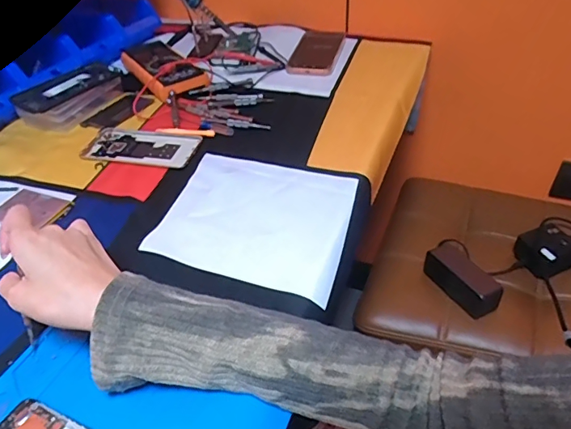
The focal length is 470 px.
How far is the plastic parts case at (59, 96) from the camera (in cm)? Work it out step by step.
Opposite edges: (18, 116), (121, 72)
Actual size ≈ 17.0 cm
Size in the image = sqrt((121 - 18)^2 + (116 - 72)^2) = 112 px
Depth = focal length * actual size / size in the image = 470 * 17.0 / 112 = 71.3 cm
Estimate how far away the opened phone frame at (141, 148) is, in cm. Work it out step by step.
Opposite edges: (90, 142), (194, 153)
Actual size ≈ 14.2 cm
Size in the image = sqrt((194 - 90)^2 + (153 - 142)^2) = 105 px
Depth = focal length * actual size / size in the image = 470 * 14.2 / 105 = 63.6 cm
